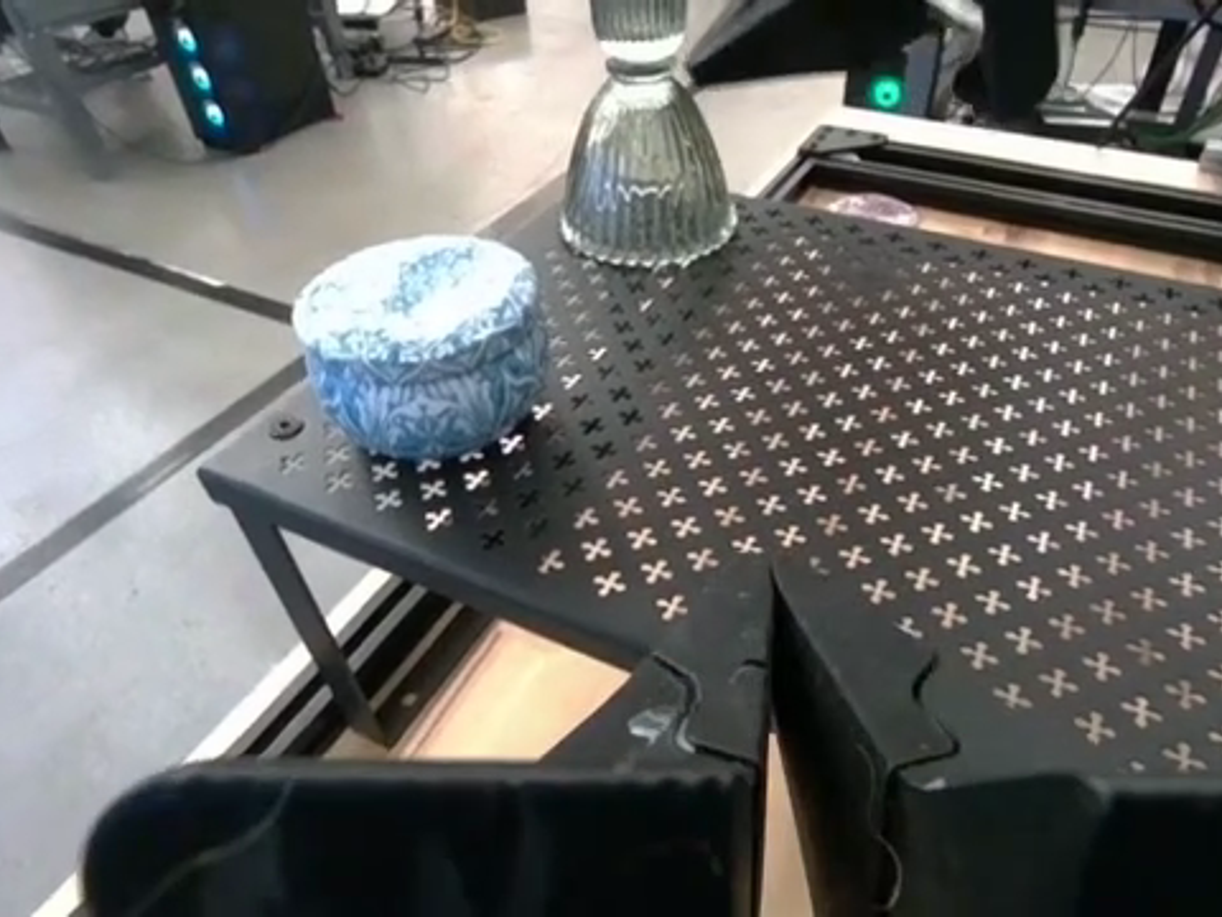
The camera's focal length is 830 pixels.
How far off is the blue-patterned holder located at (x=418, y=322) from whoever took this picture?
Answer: Depth: 197 millimeters.
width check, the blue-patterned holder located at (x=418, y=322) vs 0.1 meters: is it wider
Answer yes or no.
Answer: No.
